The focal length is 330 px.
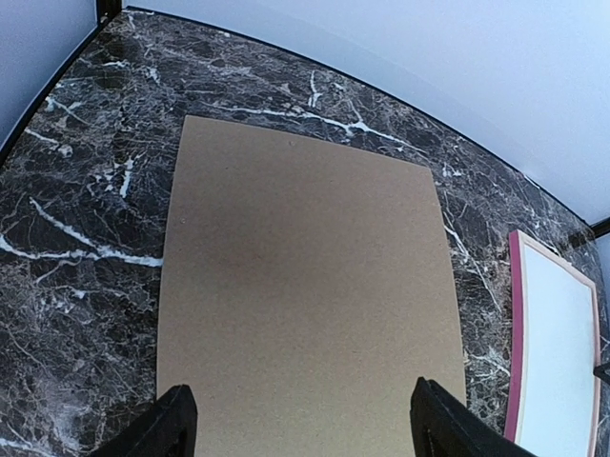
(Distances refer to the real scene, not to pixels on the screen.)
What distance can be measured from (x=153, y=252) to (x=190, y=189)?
0.208 ft

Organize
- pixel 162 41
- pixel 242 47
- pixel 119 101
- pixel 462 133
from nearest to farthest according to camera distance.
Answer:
1. pixel 119 101
2. pixel 162 41
3. pixel 242 47
4. pixel 462 133

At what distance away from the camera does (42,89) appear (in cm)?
27.1

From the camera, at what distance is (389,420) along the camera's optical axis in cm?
25.7

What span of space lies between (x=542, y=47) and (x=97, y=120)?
56.0 cm

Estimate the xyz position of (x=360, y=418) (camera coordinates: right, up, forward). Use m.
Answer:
(0.056, -0.164, 0.249)

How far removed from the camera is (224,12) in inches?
14.74

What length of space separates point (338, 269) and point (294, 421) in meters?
0.14

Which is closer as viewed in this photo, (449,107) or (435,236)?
(435,236)

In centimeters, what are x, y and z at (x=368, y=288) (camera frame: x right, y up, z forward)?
(6.7, -5.6, 30.1)

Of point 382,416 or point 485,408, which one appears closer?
point 382,416

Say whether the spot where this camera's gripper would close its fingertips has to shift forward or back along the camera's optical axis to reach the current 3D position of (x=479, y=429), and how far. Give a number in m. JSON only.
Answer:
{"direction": "back", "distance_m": 0.034}

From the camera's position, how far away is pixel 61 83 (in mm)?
264

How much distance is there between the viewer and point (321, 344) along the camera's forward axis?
0.26 meters

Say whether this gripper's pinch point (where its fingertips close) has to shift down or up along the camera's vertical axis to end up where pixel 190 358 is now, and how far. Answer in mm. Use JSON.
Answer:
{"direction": "down", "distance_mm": 42}

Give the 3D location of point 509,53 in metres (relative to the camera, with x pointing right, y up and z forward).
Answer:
(0.298, 0.247, 0.345)

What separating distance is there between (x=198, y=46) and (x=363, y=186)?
0.859 feet

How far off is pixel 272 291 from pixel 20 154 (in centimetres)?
27.1

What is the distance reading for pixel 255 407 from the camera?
0.23m

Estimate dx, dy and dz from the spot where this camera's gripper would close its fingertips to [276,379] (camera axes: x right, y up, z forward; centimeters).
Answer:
(-1.8, -6.4, 14.7)

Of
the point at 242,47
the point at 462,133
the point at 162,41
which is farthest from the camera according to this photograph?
the point at 462,133

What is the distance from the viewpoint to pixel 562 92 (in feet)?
1.20

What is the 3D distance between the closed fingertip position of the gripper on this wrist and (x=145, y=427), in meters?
0.05

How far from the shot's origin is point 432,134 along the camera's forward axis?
17.24 inches

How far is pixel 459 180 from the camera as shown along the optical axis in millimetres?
421

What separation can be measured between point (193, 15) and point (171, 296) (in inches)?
15.11

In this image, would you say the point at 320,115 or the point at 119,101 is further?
the point at 320,115
